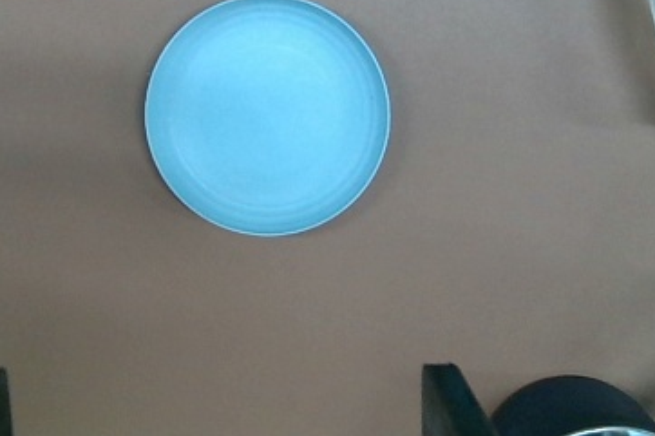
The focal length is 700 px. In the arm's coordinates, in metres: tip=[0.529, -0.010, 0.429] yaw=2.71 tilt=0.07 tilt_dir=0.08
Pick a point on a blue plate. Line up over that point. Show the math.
Blue plate: pixel (266, 113)
Going straight down, the gripper lands at: (276, 115)
Error right in the image ≈ -0.009 m
Error up in the image ≈ 0.003 m
Image right, in the arm's axes = (cos(yaw), sin(yaw)) = (cos(2.71), sin(2.71)) = (-0.908, 0.418)
Image up, in the arm's axes = (-sin(yaw), cos(yaw)) = (-0.418, -0.908)
Move = error right · image right + error up · image up = -0.009 · (-0.908, 0.418) + 0.003 · (-0.418, -0.908) = (0.007, -0.006) m
Target = tip + move = (0.529, -0.010) + (0.007, -0.006) = (0.536, -0.016) m
Length of the move = √(0.007² + (-0.006)²) = 0.009 m
Lined up before moving (within 0.02 m)? 0.009 < 0.02, so yes
